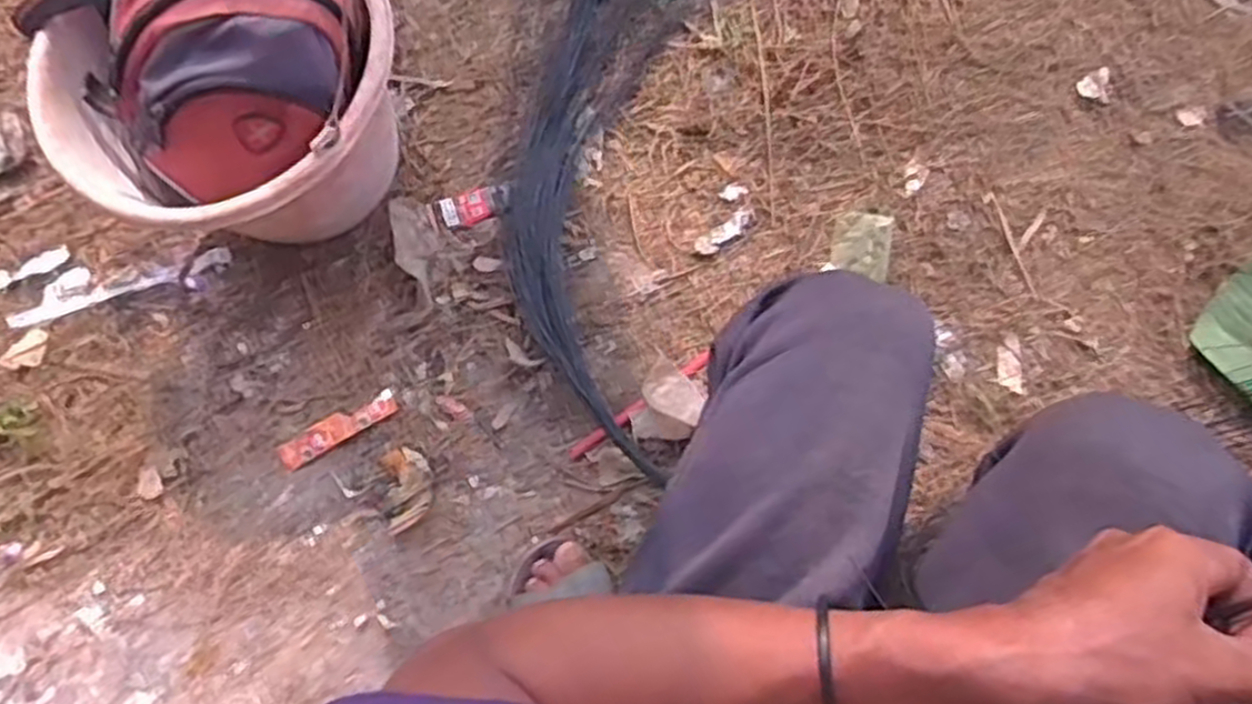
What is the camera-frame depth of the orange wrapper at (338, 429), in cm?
80.4
